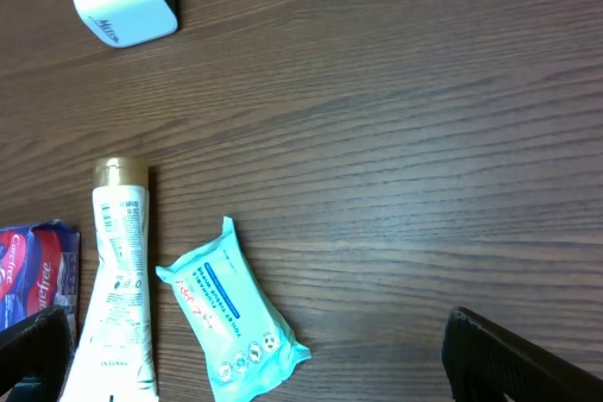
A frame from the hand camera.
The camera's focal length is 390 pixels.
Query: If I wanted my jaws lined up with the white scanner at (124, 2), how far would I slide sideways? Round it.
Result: Just about 12 cm to the left.
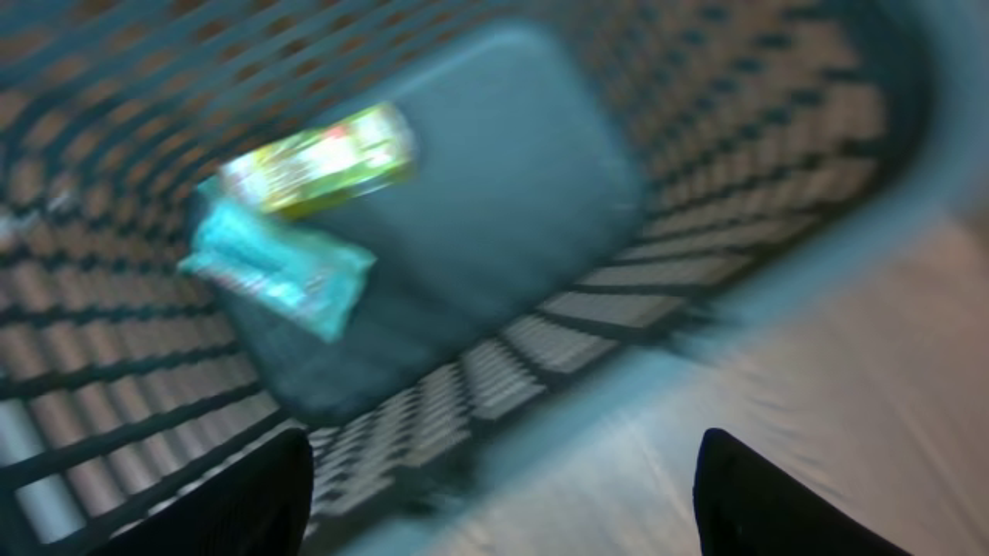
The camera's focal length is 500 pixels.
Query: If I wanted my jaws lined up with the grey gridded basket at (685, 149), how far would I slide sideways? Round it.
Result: Just about 14 cm to the right.
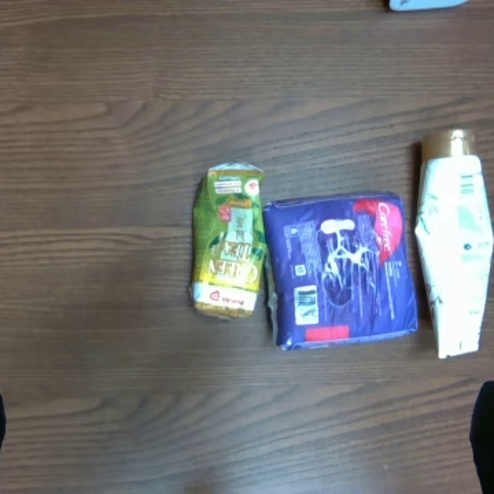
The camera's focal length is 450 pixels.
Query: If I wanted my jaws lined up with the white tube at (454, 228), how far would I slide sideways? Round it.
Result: Just about 21 cm to the right.
